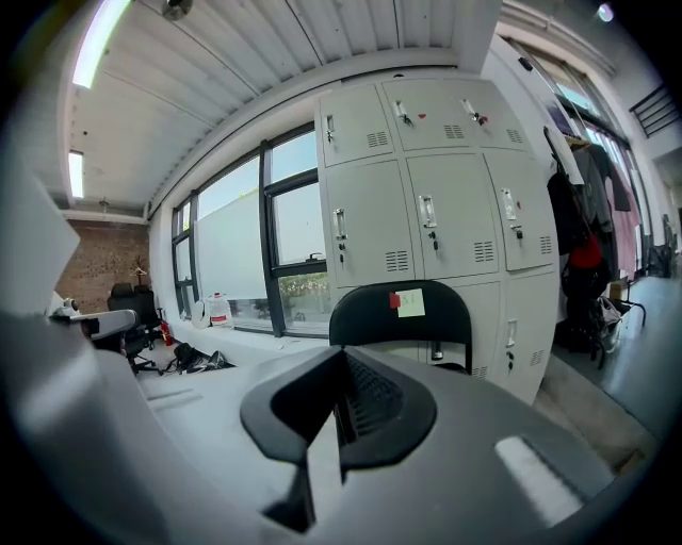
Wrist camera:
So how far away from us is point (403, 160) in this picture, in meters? around 0.460 meters
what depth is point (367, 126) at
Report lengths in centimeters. around 48.3 centimeters
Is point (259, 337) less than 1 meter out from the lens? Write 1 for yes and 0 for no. 0
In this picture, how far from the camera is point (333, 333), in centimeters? around 48.7 centimeters
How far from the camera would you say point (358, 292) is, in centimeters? around 48.9 centimeters
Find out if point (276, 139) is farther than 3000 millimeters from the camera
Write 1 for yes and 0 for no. 0
